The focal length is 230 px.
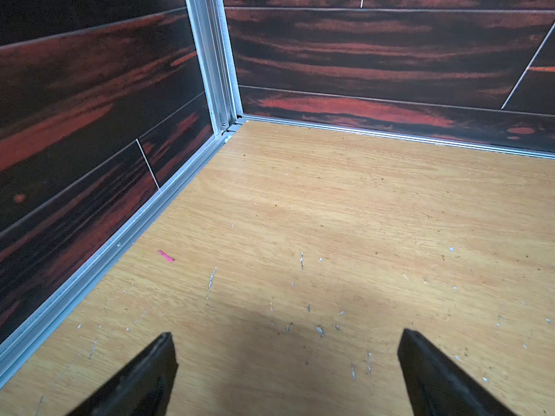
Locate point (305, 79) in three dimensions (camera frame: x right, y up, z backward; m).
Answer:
(0.049, 0.203, -0.393)

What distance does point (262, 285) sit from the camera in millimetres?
211

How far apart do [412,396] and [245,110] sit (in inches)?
18.61

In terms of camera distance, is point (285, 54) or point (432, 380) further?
point (285, 54)

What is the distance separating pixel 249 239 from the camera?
24.9 centimetres

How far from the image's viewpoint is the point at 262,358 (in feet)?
0.559

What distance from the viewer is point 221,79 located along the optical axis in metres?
0.423

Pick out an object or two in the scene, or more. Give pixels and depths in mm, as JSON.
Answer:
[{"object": "small pink scrap", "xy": [166, 256], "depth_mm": 240}]

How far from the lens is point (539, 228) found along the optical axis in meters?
0.240

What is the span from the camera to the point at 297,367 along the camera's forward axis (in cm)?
16.6

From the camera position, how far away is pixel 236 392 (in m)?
0.157

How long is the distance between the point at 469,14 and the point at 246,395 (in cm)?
45.2

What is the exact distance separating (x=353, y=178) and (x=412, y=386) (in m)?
0.268

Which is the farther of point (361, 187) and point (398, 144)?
point (398, 144)

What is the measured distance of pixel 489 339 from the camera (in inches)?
6.71

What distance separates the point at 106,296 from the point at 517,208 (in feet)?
1.448

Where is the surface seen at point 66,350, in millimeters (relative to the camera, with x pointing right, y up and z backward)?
(-163, -103, -183)

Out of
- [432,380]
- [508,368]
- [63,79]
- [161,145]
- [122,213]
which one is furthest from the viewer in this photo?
[161,145]
